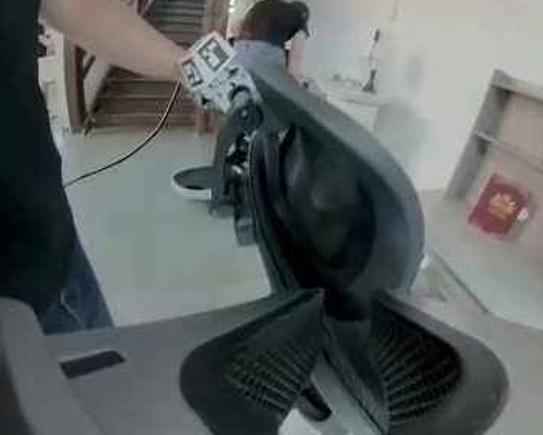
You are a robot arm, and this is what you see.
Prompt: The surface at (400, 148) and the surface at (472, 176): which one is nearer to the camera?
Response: The surface at (472, 176)

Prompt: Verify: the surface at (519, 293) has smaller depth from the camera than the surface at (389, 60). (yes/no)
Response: Yes

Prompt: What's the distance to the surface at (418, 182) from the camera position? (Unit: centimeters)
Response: 116.8cm

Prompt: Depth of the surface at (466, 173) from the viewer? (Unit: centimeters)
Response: 78.8cm

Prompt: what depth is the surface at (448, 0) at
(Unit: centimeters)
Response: 66.9cm

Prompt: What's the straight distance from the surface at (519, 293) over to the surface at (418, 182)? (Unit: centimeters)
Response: 86.7cm

